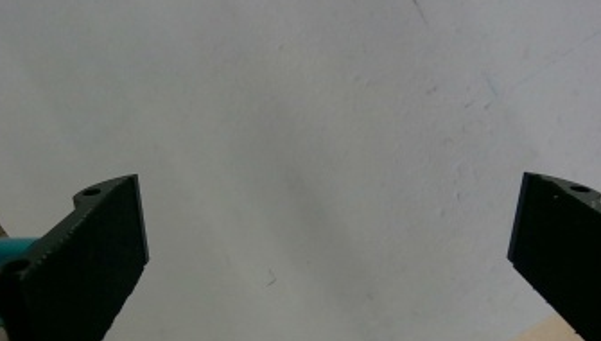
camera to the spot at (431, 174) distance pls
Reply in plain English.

The camera sees the spot at (431, 174) at a depth of 20.5 cm.

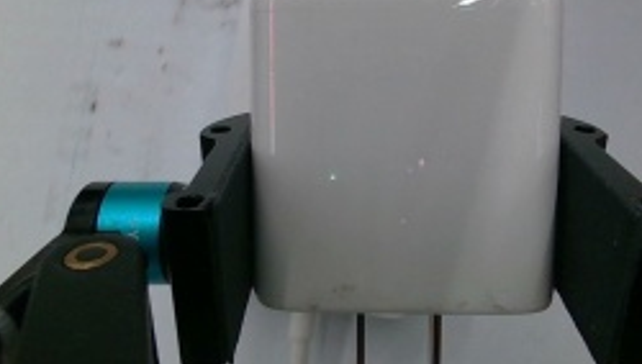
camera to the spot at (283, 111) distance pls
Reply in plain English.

The camera sees the spot at (283, 111) at a depth of 8.7 cm.

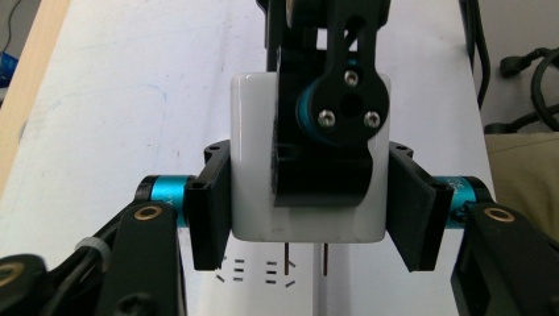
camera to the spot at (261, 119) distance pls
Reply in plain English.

The camera sees the spot at (261, 119) at a depth of 8.7 cm.

